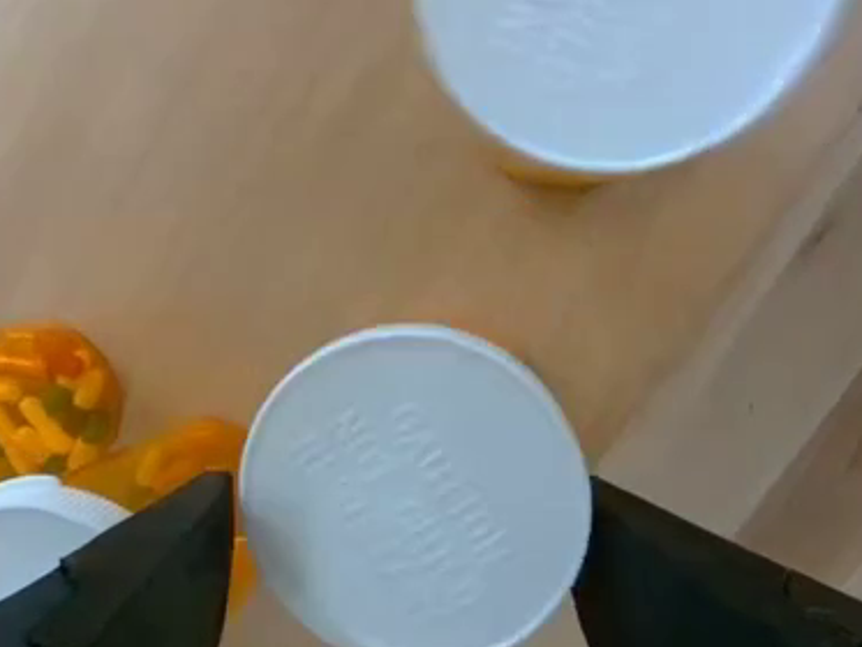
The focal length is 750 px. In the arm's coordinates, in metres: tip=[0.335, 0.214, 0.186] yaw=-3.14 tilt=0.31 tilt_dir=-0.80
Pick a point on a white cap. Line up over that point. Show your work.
White cap: pixel (414, 481)
Spot straight below the gripper: (413, 510)
Error right in the picture ≈ 0.002 m
Error up in the picture ≈ 0.009 m
Picture right, in the arm's axes = (cos(yaw), sin(yaw)) = (cos(-3.14), sin(-3.14)) = (-1.000, -0.002)
Picture up, in the arm's axes = (-sin(yaw), cos(yaw)) = (0.002, -1.000)
Move = error right × picture right + error up × picture up = 0.002 × (-1.000, -0.002) + 0.009 × (0.002, -1.000) = (-0.002, -0.009) m
Target = tip + move = (0.335, 0.214) + (-0.002, -0.009) = (0.333, 0.205) m
Distance to move = √((-0.002)² + (-0.009)²) = 0.009 m
Lined up to begin with (within 0.02 m)? 0.009 < 0.02, so yes
